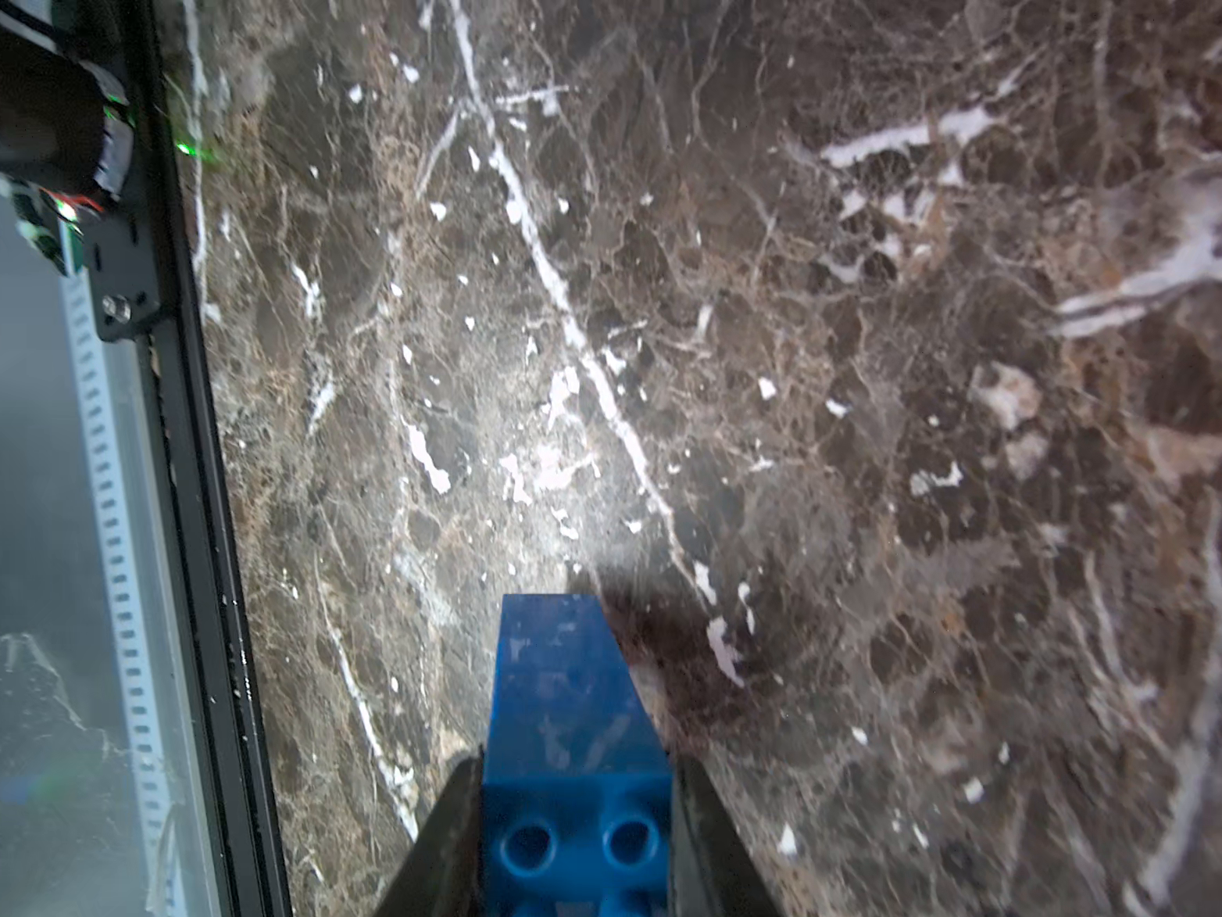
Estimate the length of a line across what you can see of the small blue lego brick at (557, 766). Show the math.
Actual size ≈ 3.1 cm
Edge pixels: (484, 766), (669, 766)
Size in the image = 669 - 484 = 185 px
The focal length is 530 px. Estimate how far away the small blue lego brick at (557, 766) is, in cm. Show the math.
Depth = focal length · actual size / size in the image = 530 · 3.1 / 185 = 8.9 cm
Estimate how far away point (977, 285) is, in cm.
13.8
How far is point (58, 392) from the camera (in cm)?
34.6
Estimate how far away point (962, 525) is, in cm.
14.3
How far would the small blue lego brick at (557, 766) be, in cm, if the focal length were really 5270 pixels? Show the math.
Depth = focal length · actual size / size in the image = 5270 · 3.1 / 185 = 88.3 cm
